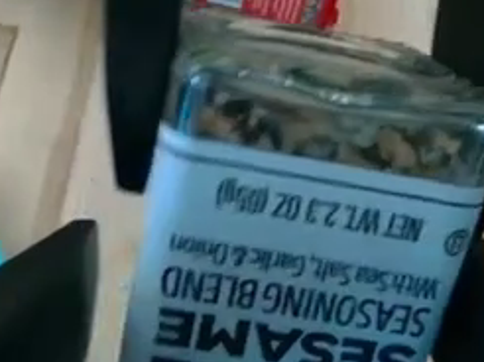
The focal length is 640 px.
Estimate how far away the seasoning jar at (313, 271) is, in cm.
8.0
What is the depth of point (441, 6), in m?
0.107
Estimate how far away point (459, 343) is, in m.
0.089
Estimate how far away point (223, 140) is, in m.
0.072
